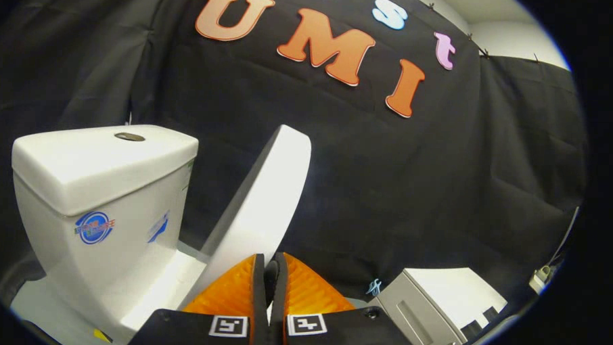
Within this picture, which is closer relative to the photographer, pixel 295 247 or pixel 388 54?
pixel 388 54

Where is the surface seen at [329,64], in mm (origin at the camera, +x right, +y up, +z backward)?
(129, 582, -917)

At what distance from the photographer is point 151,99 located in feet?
3.002

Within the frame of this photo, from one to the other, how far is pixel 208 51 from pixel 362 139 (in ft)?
3.031

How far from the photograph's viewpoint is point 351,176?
3.604 ft

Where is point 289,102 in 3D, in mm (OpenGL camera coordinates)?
(-69, 371, -963)

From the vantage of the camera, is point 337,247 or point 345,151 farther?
point 337,247

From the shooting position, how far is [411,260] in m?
1.323

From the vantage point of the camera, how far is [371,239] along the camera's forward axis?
1.234m

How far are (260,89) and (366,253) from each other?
124.2cm

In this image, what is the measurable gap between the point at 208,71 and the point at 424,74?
116.3cm

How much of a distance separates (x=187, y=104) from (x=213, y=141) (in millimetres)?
266

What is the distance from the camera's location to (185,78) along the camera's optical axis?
2.904 feet

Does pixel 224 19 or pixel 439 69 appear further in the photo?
pixel 439 69

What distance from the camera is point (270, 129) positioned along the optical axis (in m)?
0.998

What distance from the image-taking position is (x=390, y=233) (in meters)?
1.232

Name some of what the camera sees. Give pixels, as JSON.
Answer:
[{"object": "grey box", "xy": [425, 315]}, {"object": "tank", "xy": [100, 187]}, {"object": "lid", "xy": [262, 200]}]

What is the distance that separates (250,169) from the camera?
1.053 m
